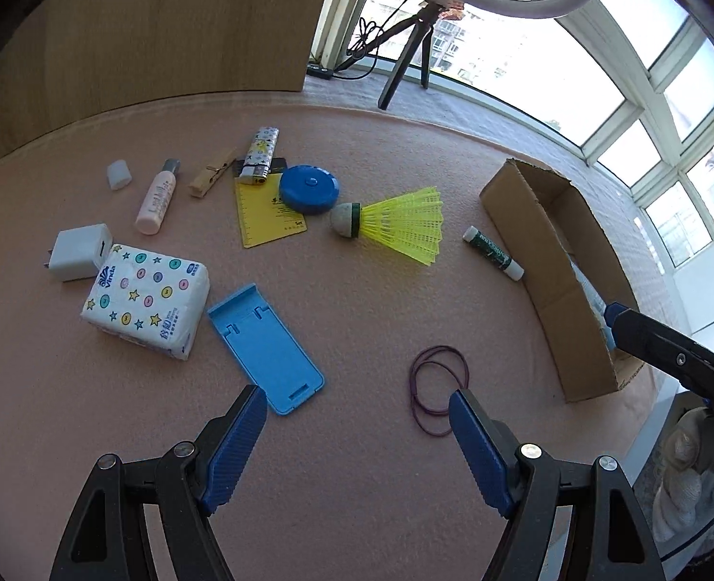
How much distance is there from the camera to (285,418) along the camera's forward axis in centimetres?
15.5

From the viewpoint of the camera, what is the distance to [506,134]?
0.488 meters

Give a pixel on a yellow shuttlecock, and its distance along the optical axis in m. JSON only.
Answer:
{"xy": [395, 222], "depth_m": 0.204}

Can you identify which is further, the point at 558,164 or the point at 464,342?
the point at 558,164

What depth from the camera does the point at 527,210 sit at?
0.248m

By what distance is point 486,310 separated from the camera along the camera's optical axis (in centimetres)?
23.8

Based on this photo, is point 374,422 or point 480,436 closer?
point 480,436

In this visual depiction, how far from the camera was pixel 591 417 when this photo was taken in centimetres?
22.5

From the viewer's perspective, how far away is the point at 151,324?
0.130 m

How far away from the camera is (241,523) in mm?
117

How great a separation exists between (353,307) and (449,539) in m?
0.180

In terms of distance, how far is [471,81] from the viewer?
0.504 meters

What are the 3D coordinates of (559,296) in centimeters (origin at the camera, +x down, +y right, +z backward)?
(0.3, 18.7, -22.7)

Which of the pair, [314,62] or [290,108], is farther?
[314,62]

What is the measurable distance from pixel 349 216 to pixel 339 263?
3.5cm

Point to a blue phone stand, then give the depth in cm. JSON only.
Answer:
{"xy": [266, 349], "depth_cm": 16.7}

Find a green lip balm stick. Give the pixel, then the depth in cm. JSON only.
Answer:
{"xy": [493, 252], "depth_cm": 25.8}

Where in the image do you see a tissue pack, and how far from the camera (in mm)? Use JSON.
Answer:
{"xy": [146, 299], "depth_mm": 133}

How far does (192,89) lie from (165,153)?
13.9 cm

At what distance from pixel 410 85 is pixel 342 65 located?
0.466 feet

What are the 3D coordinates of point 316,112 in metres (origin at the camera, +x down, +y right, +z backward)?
(-0.214, -0.049, -0.305)
